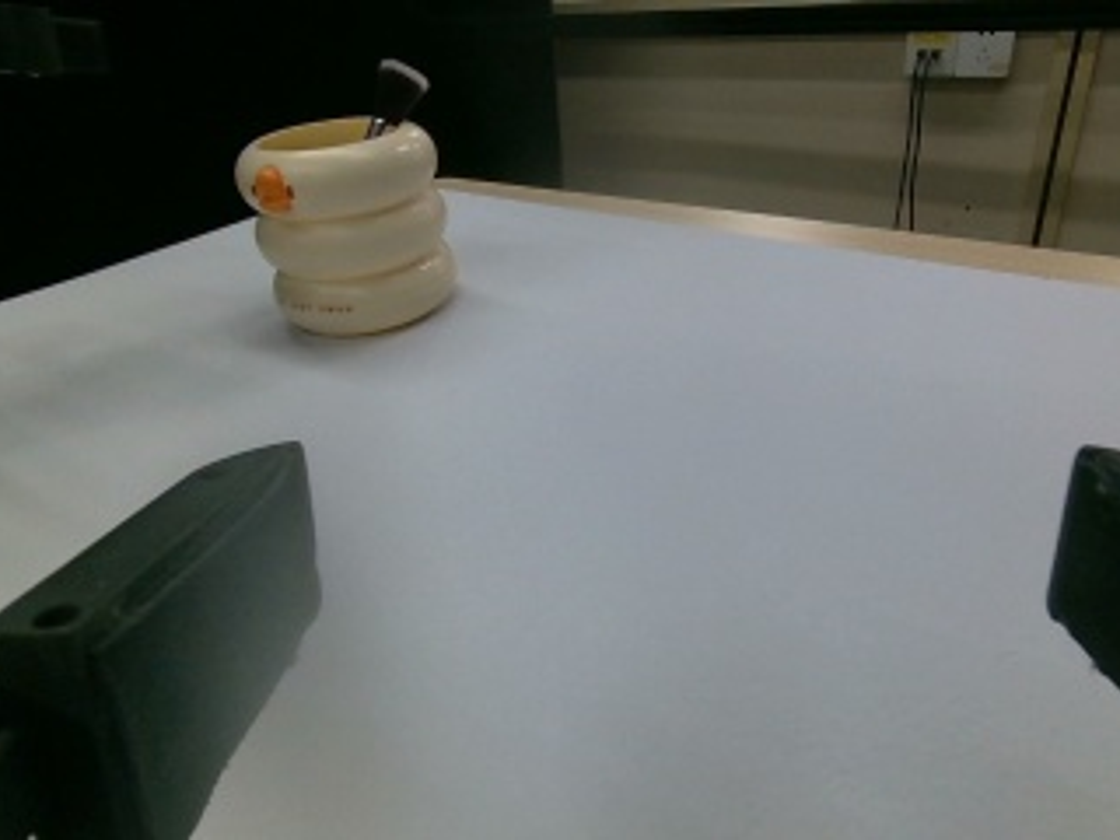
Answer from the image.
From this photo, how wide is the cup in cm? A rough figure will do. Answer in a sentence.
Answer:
It's about 10 cm across.
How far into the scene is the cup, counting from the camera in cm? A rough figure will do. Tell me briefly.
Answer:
Maybe 38 cm.
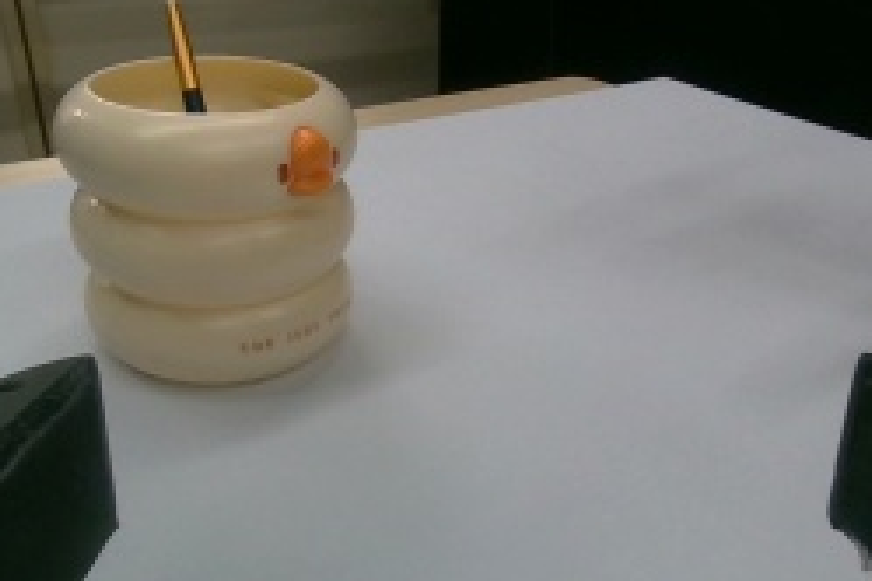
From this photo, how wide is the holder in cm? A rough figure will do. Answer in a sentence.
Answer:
It's about 10 cm across.
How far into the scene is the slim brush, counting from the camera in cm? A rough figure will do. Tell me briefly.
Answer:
Maybe 28 cm.
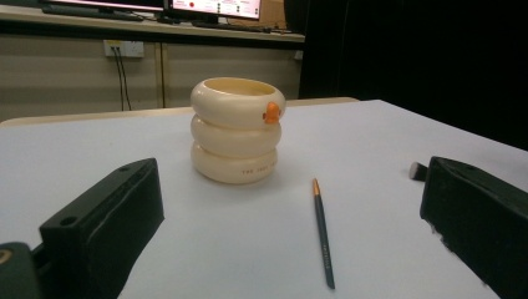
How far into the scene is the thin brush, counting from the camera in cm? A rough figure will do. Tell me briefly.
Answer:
Maybe 24 cm.
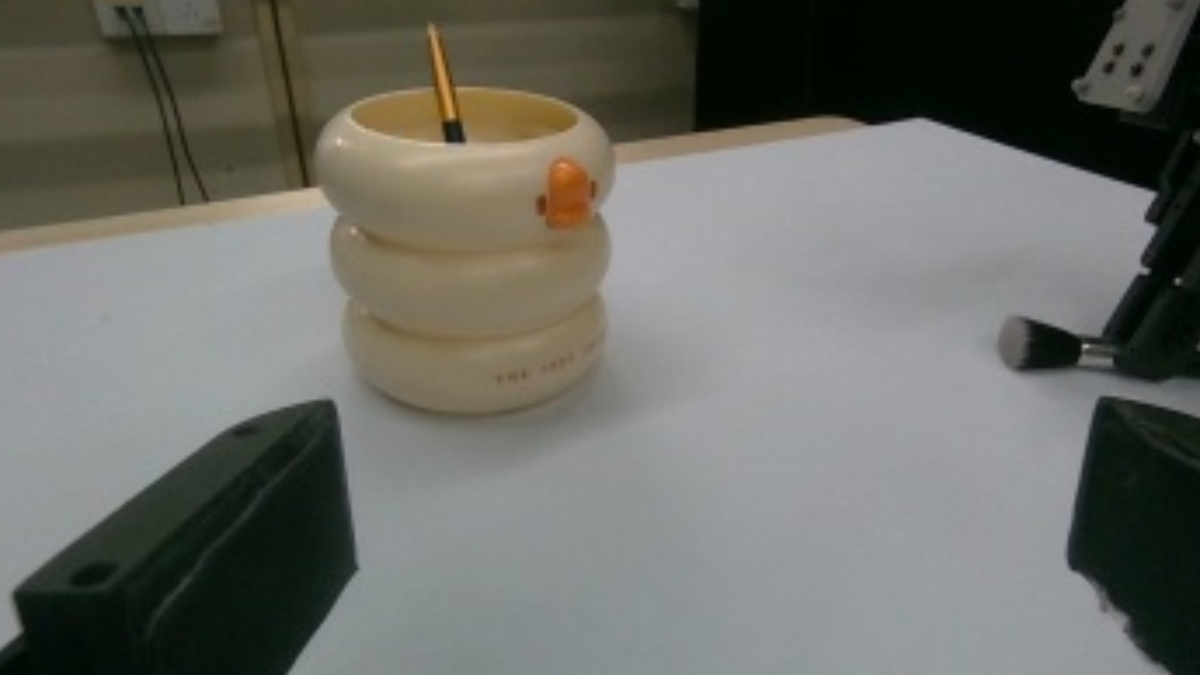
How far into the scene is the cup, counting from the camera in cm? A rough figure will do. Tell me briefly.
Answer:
Maybe 24 cm.
